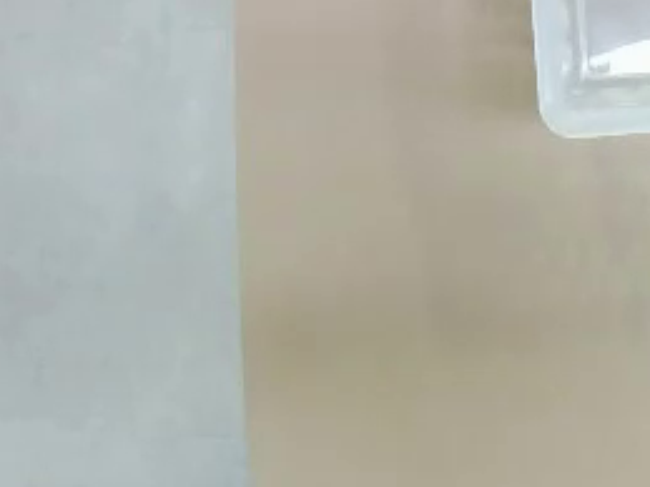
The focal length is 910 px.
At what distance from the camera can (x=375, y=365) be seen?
337 mm

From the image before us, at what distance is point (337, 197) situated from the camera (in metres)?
0.331

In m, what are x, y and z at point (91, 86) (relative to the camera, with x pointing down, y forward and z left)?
(-0.229, 1.290, 0.343)

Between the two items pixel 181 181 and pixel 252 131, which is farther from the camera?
pixel 181 181

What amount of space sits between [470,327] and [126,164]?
3.406 feet

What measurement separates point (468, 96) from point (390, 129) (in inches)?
1.19

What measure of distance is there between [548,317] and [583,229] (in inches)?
1.34

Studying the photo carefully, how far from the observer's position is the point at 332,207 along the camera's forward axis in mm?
332

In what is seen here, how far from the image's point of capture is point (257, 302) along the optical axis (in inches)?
13.60

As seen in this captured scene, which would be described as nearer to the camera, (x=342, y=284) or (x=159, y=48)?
(x=342, y=284)

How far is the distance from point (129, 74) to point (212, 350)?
41.5 cm

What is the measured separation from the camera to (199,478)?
1349mm

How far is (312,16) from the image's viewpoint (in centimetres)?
32.2

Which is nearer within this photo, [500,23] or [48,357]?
[500,23]

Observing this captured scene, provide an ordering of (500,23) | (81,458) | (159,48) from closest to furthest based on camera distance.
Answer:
(500,23)
(159,48)
(81,458)

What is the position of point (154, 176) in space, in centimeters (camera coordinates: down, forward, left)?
(-9.6, 128.8, 24.5)

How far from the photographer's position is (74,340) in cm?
136.7

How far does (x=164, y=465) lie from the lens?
1.363m

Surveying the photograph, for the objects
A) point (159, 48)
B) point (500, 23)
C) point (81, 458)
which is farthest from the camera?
point (81, 458)

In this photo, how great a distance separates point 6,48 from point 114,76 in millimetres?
196

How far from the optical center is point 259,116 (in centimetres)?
33.4

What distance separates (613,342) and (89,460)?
4.030ft

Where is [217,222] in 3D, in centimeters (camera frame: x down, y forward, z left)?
(-3.0, 127.4, 15.2)
